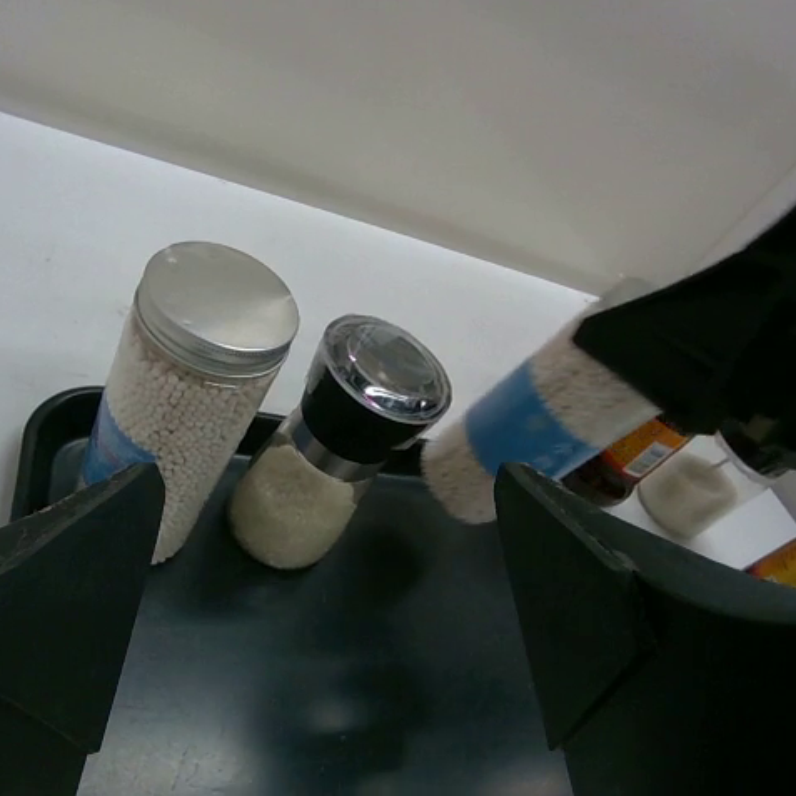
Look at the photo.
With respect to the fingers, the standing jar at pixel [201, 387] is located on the left.
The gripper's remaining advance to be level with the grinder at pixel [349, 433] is 8.2 centimeters.
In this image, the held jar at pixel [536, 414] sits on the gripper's right.
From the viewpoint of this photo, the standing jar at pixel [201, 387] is 22.5 centimeters away.
